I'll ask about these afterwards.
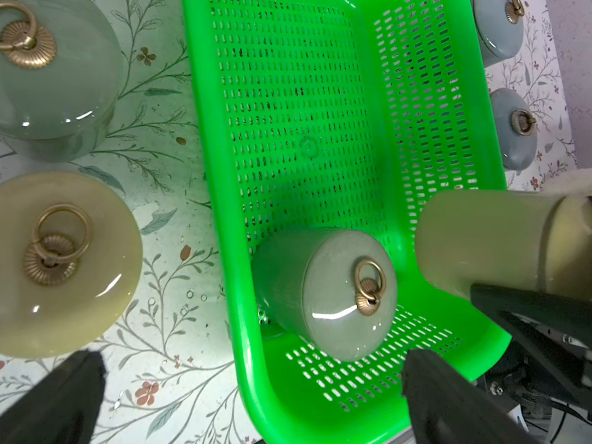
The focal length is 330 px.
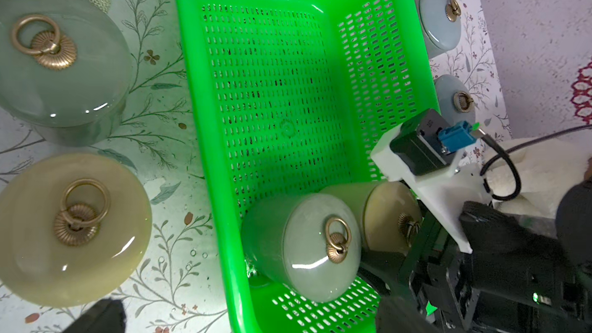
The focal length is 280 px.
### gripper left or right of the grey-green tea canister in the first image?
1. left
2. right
2. right

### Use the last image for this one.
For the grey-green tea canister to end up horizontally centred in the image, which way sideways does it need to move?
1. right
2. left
1. right

